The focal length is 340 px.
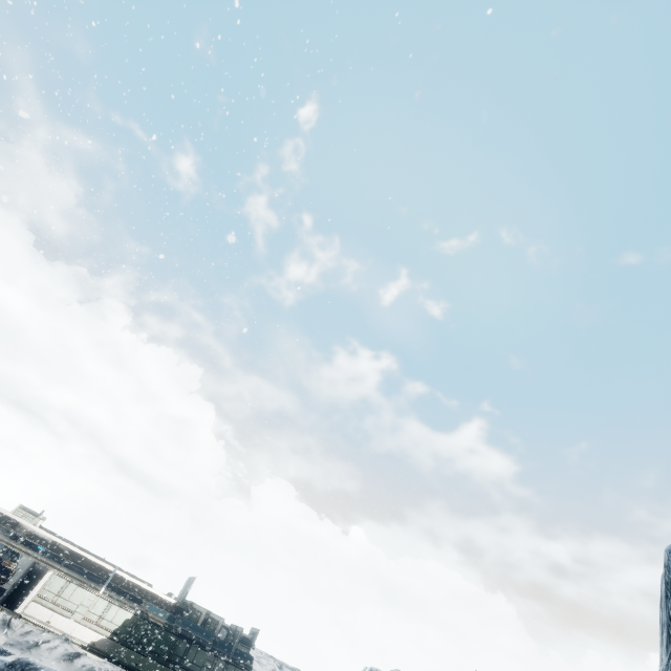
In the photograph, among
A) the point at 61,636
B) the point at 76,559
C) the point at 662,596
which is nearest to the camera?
the point at 662,596

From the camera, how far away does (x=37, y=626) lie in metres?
23.8

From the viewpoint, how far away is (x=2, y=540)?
25328mm

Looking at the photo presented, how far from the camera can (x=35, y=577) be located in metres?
25.0

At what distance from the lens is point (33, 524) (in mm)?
29062

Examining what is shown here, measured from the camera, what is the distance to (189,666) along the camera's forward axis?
26.7m

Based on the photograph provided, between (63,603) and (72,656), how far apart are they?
16.7ft

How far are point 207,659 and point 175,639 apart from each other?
3.15 m

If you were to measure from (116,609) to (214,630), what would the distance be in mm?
8840

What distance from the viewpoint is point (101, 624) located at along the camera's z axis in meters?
25.4

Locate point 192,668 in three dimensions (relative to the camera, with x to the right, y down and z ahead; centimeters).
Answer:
(-1140, 2651, 2672)

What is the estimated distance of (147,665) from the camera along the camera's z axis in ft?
83.9

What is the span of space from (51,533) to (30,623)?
9.09 meters

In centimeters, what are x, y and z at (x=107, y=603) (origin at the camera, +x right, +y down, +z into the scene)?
(-1777, 2087, 2614)

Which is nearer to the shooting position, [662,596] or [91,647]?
[662,596]

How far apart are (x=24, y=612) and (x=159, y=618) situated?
925 cm

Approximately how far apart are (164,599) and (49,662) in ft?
34.6

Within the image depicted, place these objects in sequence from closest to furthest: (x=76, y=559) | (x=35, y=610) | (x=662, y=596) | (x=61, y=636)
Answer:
(x=662, y=596) < (x=61, y=636) < (x=35, y=610) < (x=76, y=559)

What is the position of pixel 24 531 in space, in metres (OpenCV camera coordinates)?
(-25.49, 16.04, 27.52)

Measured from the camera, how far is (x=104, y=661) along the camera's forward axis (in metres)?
24.5

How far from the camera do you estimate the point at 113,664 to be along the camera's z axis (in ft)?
81.2

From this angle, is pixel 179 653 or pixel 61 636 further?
pixel 179 653

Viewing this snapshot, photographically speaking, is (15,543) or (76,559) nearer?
(15,543)
